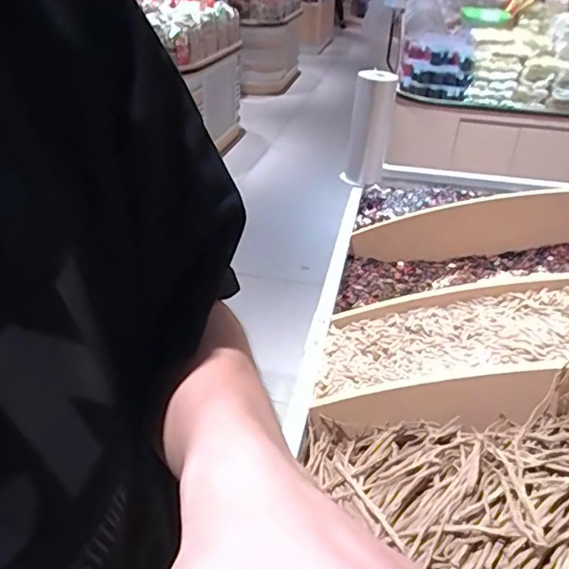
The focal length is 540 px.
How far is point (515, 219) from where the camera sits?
1043 mm

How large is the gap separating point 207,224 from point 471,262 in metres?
0.890

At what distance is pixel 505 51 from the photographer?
241.7cm

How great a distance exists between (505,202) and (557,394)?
1.688 ft

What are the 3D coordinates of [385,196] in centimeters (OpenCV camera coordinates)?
(26.6, -23.1, 142.7)

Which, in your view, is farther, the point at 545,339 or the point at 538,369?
the point at 545,339

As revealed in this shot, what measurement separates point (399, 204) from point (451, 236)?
9.01 inches

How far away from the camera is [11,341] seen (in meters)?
0.194

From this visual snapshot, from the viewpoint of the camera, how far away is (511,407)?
63.5 cm

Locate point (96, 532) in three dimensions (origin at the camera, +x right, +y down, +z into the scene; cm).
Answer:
(-7.7, 10.1, 22.0)

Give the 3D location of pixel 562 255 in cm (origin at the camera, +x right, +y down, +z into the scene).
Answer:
(52.4, -5.5, 102.2)

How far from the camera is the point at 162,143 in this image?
0.851 ft

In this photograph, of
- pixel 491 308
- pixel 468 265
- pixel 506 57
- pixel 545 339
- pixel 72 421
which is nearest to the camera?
pixel 72 421

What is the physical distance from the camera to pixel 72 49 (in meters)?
0.212

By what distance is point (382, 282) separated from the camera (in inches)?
43.51

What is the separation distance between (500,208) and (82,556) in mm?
1008

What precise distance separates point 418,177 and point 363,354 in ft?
2.773

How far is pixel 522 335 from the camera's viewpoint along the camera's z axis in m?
0.704

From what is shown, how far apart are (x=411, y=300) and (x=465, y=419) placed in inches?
8.78

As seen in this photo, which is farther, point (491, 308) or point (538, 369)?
point (491, 308)

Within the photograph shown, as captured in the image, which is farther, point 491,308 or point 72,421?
point 491,308

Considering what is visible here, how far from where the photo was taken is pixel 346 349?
82.4cm

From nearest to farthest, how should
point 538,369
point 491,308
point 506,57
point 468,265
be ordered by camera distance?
1. point 538,369
2. point 491,308
3. point 468,265
4. point 506,57
